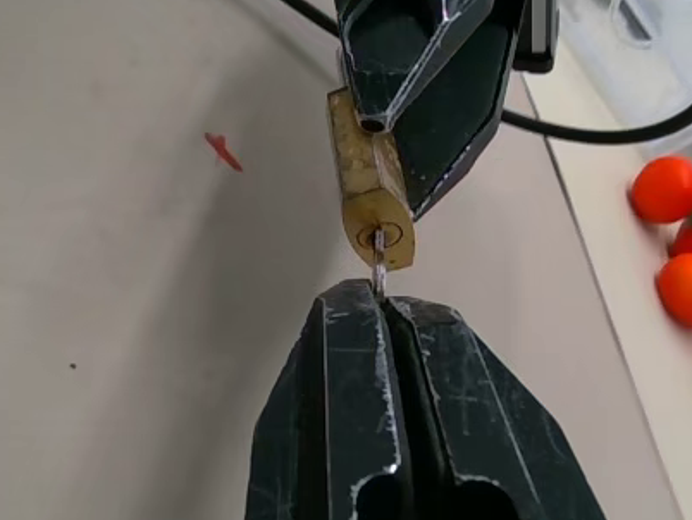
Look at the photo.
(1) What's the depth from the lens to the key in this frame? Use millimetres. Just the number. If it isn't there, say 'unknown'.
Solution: 102
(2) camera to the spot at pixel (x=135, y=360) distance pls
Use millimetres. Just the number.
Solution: 160
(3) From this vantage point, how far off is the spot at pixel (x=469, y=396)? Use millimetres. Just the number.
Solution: 69
